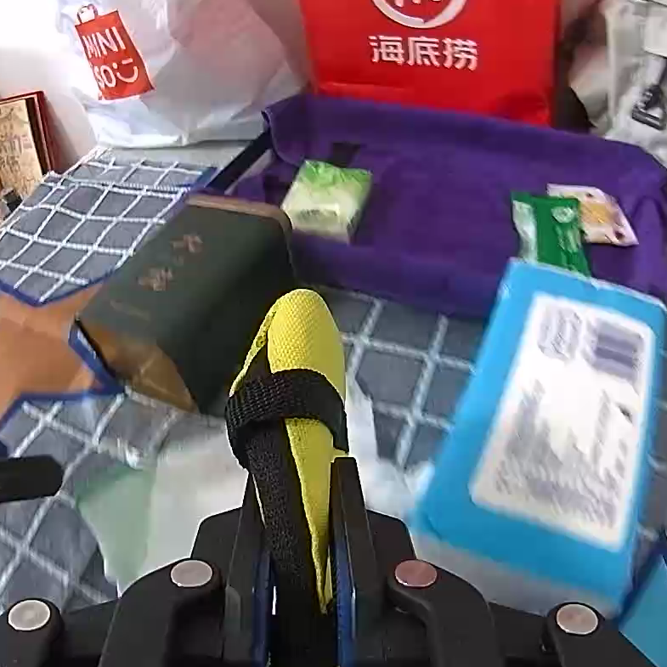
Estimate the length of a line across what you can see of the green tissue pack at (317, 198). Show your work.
Actual size: about 5.8 cm
Endpoints: (287, 192), (363, 208)
Size in pixels = sqrt((363 - 287)^2 + (208 - 192)^2) = 78 px
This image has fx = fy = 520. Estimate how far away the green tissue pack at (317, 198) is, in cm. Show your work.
Distance from the camera = focal length * actual size / size in pixels = 520 * 5.8 / 78 = 38.7 cm
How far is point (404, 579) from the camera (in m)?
0.08
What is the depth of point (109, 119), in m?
0.52
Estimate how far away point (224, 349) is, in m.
0.29
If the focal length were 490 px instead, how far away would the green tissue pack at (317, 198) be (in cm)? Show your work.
Distance from the camera = focal length * actual size / size in pixels = 490 * 5.8 / 78 = 36.4 cm
